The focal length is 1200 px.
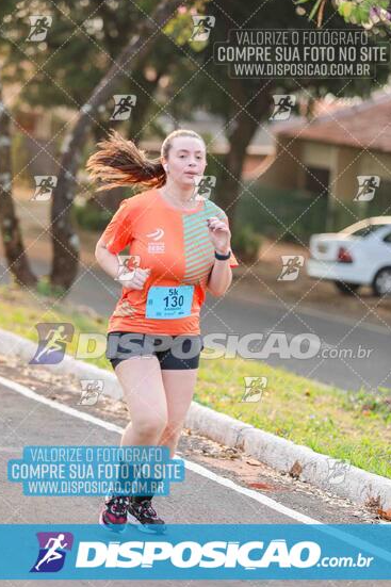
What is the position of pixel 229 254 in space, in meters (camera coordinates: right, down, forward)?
(0.18, -0.21, 6.32)

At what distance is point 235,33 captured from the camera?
22.2m

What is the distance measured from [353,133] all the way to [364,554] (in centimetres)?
2857

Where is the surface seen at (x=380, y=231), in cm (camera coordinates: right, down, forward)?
(396, -132, 2559)

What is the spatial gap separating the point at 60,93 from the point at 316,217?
9004 millimetres

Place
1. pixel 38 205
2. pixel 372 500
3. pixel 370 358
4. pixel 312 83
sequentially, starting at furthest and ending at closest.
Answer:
pixel 38 205, pixel 312 83, pixel 370 358, pixel 372 500

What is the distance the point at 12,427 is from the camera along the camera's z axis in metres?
8.93

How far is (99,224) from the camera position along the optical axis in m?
37.6

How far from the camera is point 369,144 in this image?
31.8 m

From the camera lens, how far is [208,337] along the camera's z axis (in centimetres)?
1510

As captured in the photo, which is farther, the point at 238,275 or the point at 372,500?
the point at 238,275

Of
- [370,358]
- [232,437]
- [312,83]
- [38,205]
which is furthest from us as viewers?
[38,205]

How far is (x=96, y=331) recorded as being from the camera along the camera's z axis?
14.3 m

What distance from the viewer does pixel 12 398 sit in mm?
10064

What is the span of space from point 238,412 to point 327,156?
30.0 metres

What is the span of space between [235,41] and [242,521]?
49.6ft

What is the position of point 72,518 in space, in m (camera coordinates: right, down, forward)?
(-0.68, 1.24, 6.65)

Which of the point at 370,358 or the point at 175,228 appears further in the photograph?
the point at 370,358

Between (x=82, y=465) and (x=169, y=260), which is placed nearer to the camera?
(x=169, y=260)

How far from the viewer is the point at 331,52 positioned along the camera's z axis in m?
16.7

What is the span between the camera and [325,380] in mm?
13508

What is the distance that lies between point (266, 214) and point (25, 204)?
36.1ft

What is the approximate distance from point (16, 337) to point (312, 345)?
5565mm
